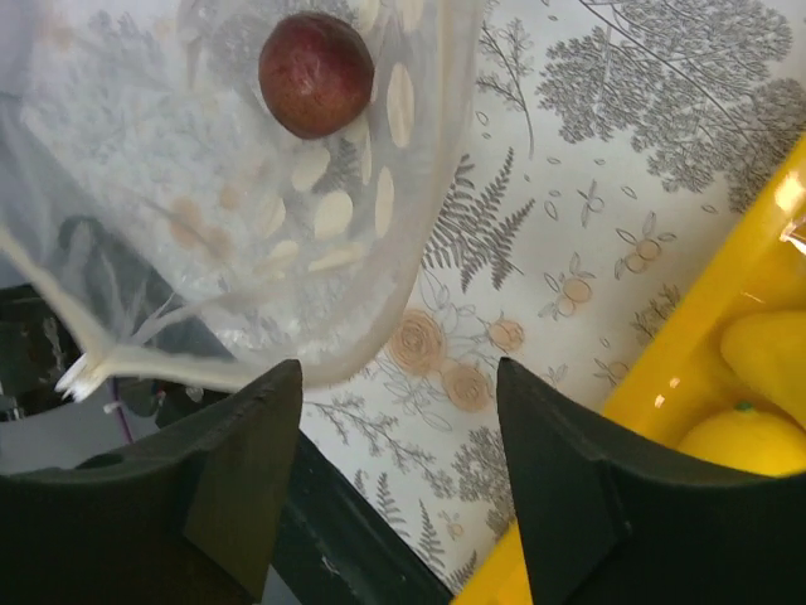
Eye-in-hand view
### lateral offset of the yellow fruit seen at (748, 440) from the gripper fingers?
12.6cm right.

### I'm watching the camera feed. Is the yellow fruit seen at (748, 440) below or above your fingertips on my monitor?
Below.

